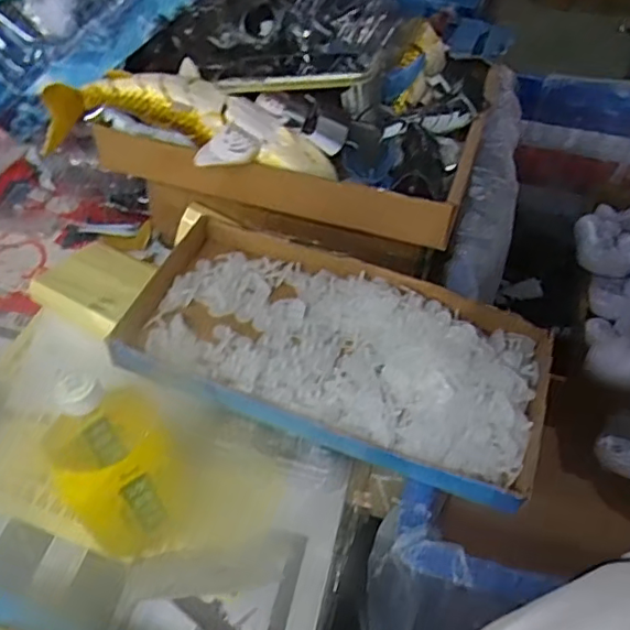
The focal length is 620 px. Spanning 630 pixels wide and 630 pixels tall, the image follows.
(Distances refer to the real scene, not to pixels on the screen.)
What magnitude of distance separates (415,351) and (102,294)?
14.14 inches

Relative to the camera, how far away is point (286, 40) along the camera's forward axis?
25.50 inches

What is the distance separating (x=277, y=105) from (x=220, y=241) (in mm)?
153

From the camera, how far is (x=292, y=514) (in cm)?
58.7

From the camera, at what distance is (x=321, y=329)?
0.59 meters

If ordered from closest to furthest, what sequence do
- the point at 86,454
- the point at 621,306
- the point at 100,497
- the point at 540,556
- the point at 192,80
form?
1. the point at 100,497
2. the point at 86,454
3. the point at 192,80
4. the point at 540,556
5. the point at 621,306

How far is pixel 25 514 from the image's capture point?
0.58 meters

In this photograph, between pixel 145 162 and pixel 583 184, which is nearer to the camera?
pixel 145 162

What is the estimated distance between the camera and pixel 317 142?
1.980ft

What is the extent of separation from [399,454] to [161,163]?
0.37 metres

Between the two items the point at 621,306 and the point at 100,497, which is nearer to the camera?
the point at 100,497

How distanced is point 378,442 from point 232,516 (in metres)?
0.17

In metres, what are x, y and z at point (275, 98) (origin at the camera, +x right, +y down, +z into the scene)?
(-0.038, -0.211, 0.604)

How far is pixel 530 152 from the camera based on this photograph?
3.545ft

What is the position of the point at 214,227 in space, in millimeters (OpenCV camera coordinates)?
(-106, -92, 651)

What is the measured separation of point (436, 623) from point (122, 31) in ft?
2.13

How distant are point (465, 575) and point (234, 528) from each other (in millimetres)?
223

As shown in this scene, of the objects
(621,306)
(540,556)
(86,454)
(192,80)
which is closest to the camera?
(86,454)

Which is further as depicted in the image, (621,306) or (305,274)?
(621,306)

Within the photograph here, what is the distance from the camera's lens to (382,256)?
689 mm

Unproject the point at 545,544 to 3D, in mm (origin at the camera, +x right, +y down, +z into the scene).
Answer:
(289, 288, 776)

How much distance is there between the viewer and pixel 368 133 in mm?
614

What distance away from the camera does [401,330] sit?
58.2 centimetres
